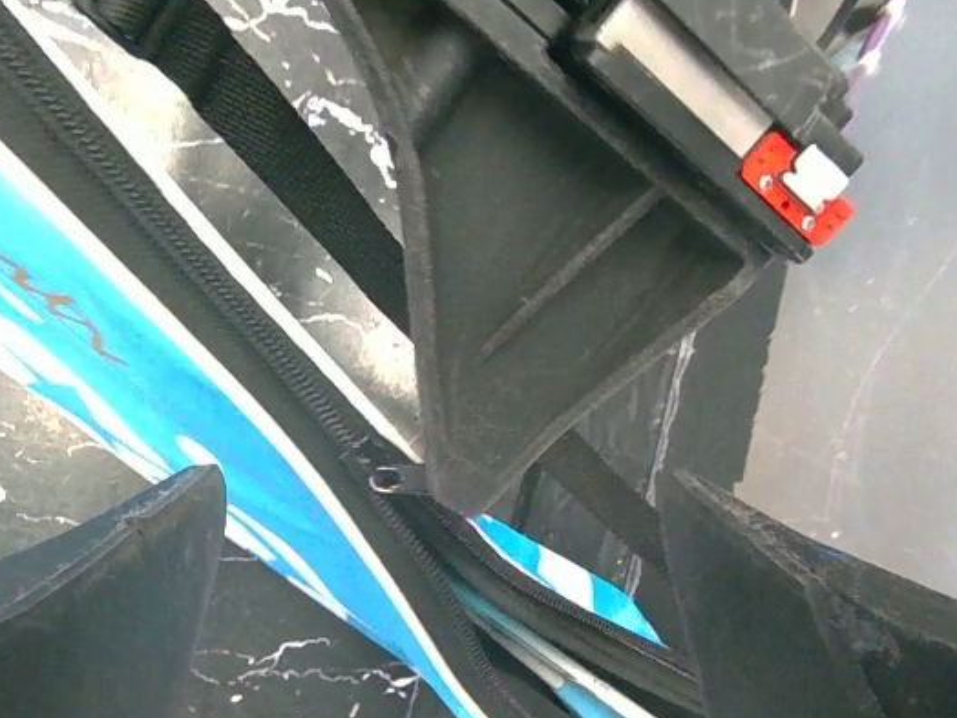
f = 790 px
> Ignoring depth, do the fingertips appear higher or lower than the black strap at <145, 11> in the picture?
In the picture, the fingertips appear lower than the black strap at <145, 11>.
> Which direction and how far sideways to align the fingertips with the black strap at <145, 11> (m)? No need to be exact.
Roughly 0.06 m left for the black strap at <145, 11>.
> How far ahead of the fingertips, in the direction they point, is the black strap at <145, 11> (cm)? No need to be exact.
Estimated 9 cm.
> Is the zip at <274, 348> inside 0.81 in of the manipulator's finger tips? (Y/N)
N
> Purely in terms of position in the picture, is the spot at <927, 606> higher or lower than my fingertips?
The spot at <927, 606> is lower in the picture.
